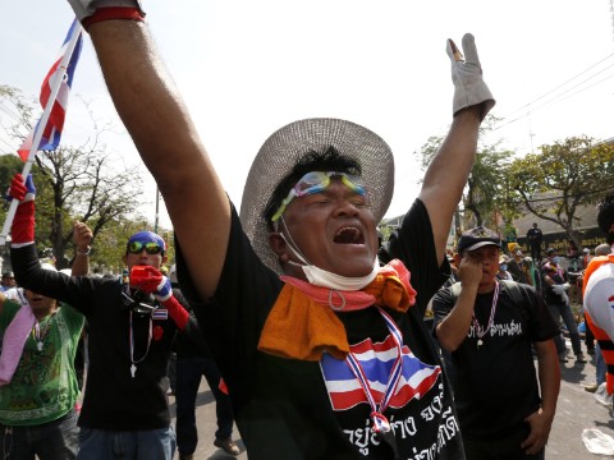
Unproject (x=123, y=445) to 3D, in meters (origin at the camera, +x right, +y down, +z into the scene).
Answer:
(-1.18, 1.40, 3.11)

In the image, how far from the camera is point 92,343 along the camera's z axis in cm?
333

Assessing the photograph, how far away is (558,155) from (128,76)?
28.5 m

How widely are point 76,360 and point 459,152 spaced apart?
3888 millimetres

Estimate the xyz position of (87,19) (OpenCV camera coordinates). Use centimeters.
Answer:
(-52, -50, 115)

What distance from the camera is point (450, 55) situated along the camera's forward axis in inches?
83.9

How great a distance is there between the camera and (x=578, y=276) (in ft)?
36.9

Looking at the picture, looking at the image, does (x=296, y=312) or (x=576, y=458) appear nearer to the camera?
(x=296, y=312)

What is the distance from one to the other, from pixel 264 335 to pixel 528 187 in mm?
29153

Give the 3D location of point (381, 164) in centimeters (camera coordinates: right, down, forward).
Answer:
(32, -28, 197)

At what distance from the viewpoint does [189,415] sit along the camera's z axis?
16.2 feet

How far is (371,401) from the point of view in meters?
1.29

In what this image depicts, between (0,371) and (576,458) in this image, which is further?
(576,458)

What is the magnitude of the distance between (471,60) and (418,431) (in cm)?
158

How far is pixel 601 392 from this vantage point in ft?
14.3

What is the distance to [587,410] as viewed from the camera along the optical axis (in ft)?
18.2

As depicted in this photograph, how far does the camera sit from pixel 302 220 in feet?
5.28

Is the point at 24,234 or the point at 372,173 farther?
the point at 24,234

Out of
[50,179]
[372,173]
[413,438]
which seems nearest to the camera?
[413,438]

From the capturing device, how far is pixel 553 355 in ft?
9.75

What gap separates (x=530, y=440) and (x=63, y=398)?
3.20m

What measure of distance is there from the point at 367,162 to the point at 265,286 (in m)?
0.84

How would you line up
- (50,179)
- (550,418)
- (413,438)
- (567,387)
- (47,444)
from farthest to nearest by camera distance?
1. (50,179)
2. (567,387)
3. (47,444)
4. (550,418)
5. (413,438)
